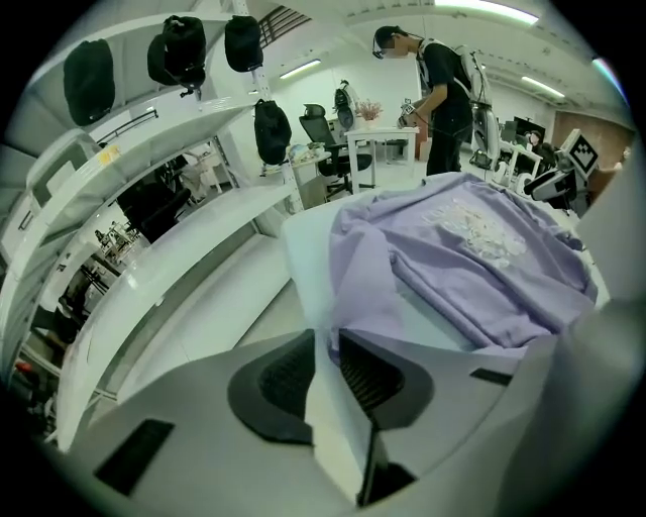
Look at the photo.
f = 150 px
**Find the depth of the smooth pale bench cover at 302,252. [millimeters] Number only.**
241

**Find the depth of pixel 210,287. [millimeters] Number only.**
900

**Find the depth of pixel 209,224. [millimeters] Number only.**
553

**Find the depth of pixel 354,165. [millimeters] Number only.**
1252

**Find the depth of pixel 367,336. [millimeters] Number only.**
94

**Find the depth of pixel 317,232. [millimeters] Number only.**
273

